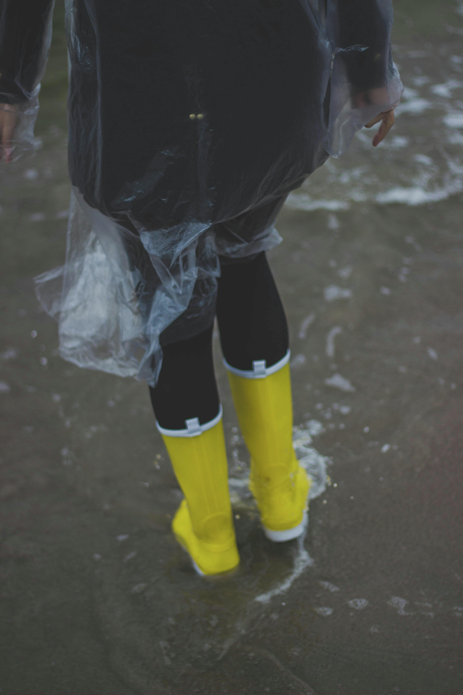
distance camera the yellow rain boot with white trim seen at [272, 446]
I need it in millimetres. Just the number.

1668

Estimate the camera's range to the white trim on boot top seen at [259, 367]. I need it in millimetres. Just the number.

1621

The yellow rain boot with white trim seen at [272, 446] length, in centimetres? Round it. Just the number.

36

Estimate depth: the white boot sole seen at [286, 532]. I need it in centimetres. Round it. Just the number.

172

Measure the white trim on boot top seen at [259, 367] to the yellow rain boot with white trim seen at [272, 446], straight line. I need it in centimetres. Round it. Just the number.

16

